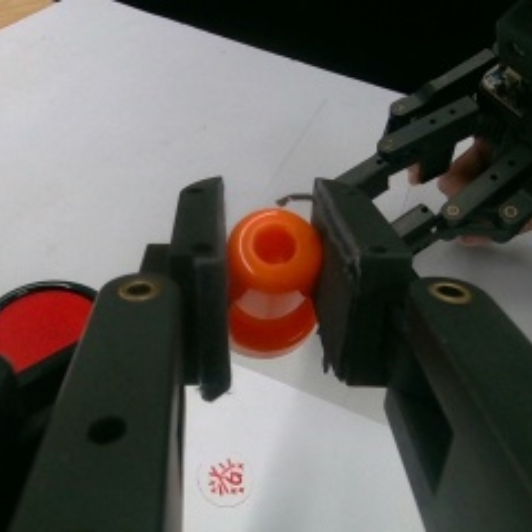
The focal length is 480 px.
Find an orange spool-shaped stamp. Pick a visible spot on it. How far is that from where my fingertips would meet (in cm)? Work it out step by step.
Where the fingertips would meet: at (256, 245), depth ≈ 10.8 cm
Orange spool-shaped stamp: at (275, 249), depth ≈ 10.0 cm
Forward = object depth - fingertip depth = 10.0 - 10.8 = -0.8 cm
Right of the fingertips ≈ 0.4 cm
Down from the fingertips ≈ 0.1 cm
Total distance = √(forward² + right² + down²) = √((-0.8)² + 0.4² + 0.1²) = 0.9 cm
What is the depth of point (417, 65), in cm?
53.7
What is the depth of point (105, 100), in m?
0.383
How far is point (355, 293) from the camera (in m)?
0.079
